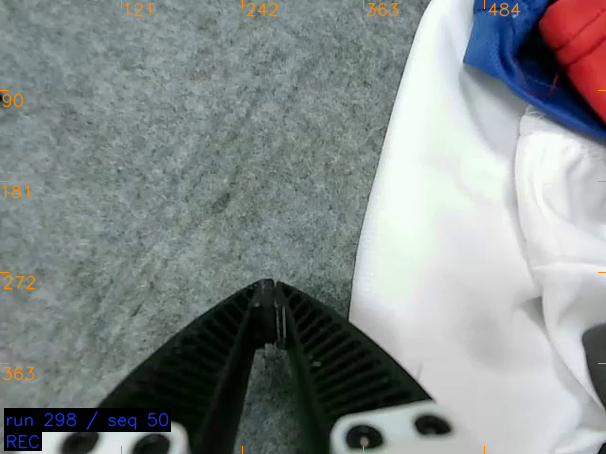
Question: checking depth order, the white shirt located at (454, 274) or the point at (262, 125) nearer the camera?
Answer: white shirt located at (454, 274)

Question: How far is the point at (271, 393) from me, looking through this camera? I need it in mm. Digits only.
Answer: 138

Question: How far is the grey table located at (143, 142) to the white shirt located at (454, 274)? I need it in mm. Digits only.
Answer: 114

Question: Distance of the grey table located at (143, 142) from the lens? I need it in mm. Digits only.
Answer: 153

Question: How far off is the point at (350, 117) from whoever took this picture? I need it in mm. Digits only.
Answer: 164

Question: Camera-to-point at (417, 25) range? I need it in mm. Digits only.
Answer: 176

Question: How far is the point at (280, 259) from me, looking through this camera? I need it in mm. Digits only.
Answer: 148

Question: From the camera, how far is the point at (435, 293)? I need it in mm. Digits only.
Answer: 135

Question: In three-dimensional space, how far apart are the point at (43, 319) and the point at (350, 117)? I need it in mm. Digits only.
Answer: 127

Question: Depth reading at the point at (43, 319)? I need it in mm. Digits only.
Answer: 137

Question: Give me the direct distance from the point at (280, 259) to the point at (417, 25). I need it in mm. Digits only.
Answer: 112

